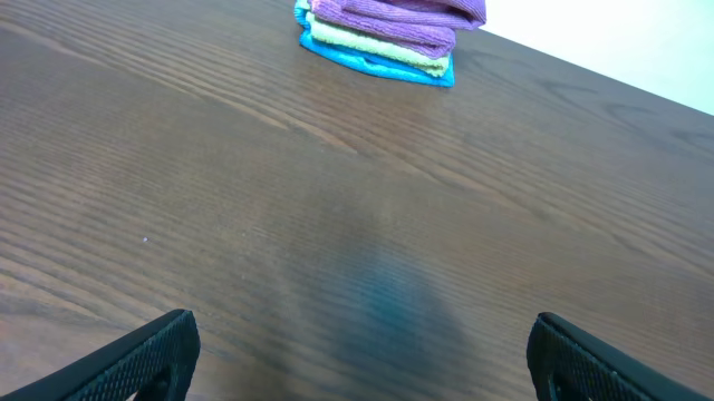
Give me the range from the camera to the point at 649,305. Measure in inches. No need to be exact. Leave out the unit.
11
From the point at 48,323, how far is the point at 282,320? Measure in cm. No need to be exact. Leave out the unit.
11
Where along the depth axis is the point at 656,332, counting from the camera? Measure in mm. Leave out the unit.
266
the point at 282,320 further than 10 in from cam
no
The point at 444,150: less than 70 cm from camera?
yes
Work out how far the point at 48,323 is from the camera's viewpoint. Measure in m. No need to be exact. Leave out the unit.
0.18
